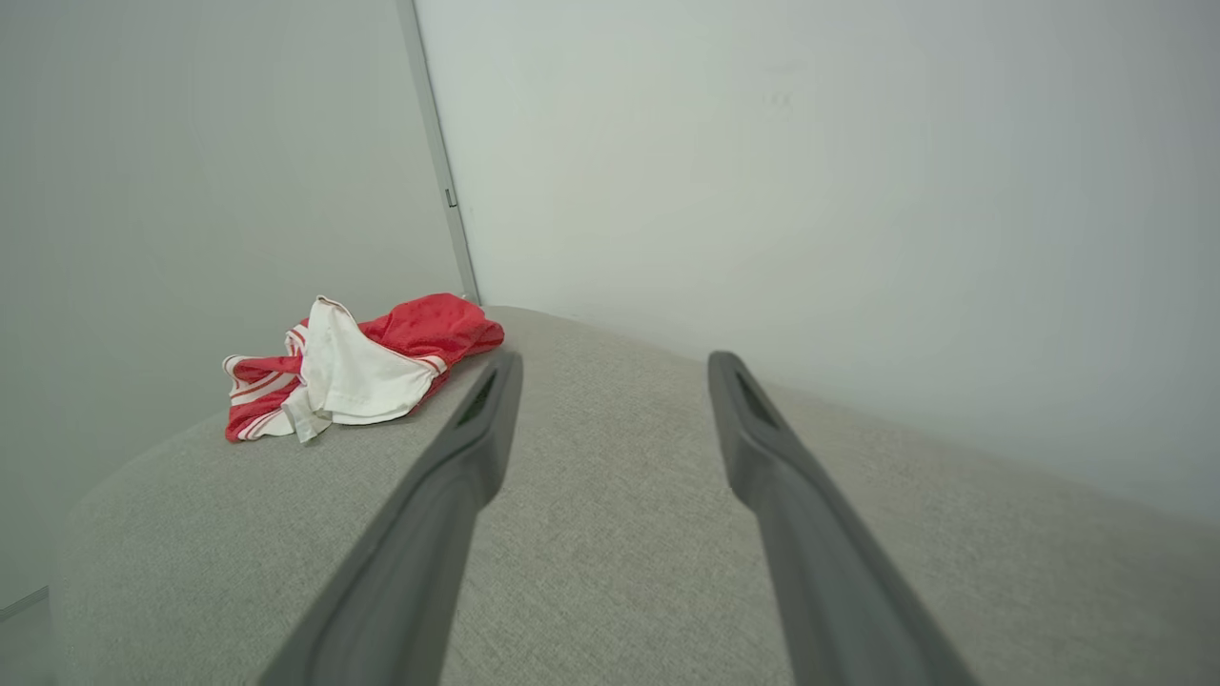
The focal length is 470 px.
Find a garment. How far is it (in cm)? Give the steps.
Position in the image: (357, 373)
Endpoints: (231, 389), (493, 322)
Apparent span = sqrt((493 - 231)**2 + (389 - 322)**2) = 270 px
Physical span ~ 27.6 cm
Distance from the camera = focal length * physical span / apparent span = 470 * 27.6 / 270 = 48.0 cm
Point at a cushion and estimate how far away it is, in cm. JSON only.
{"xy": [616, 596], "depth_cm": 25.7}
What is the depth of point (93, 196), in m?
0.57
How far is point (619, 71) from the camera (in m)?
0.62
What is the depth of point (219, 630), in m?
0.27
